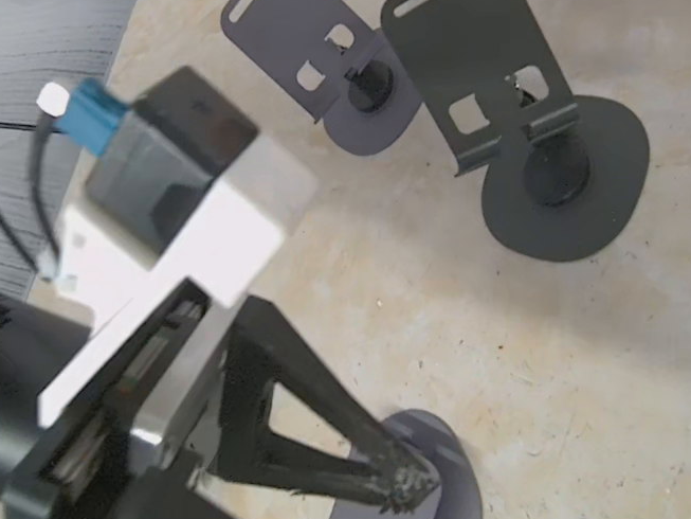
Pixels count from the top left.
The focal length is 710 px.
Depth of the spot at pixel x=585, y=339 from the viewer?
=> 13.6 inches
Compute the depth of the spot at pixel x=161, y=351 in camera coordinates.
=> 7.8 inches
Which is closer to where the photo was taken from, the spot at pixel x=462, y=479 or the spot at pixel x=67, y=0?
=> the spot at pixel x=462, y=479
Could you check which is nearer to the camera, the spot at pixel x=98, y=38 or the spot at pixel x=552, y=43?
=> the spot at pixel x=552, y=43
